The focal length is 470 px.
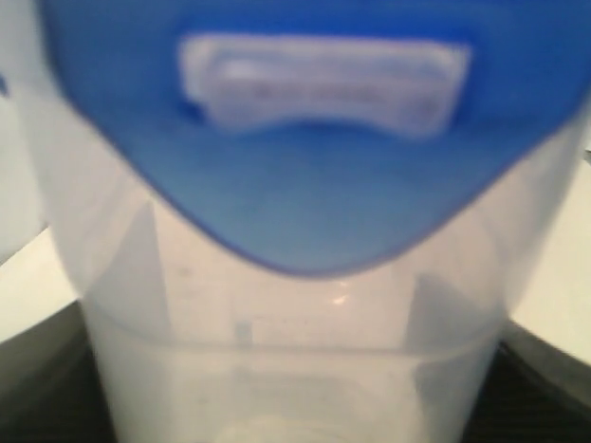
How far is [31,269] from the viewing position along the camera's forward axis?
1.605 feet

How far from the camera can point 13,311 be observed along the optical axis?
43.3 cm

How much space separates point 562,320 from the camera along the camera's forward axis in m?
0.39

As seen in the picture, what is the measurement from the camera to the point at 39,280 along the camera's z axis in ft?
1.55
